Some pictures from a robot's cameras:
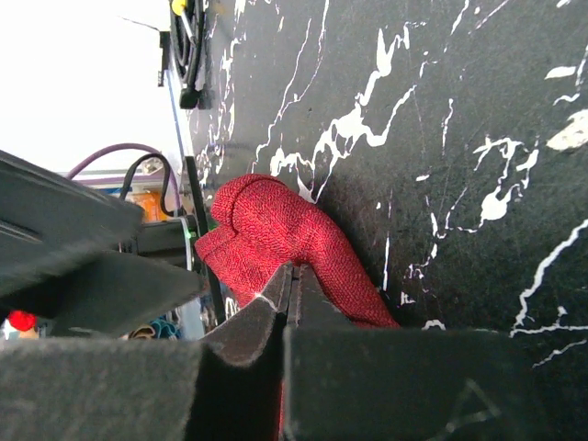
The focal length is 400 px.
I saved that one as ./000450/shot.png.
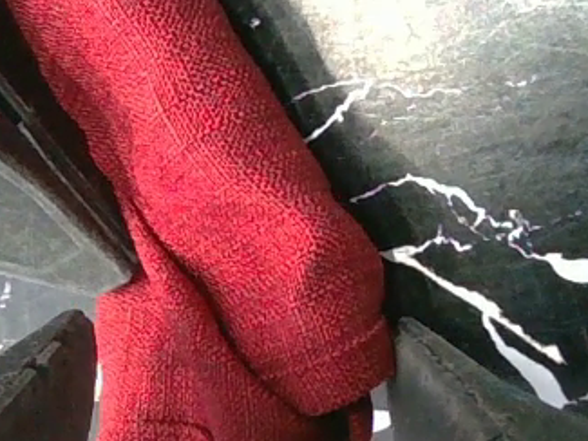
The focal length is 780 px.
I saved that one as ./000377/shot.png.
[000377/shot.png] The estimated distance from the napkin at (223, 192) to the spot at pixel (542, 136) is 2.1 inches.
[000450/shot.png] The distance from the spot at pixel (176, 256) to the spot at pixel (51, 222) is 10.1 inches.
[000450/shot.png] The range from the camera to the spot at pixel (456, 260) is 3.8 inches.
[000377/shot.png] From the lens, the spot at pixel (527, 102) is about 5.0 inches away.
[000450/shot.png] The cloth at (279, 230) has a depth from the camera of 5.7 inches.
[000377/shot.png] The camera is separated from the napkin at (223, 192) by 5.4 inches.
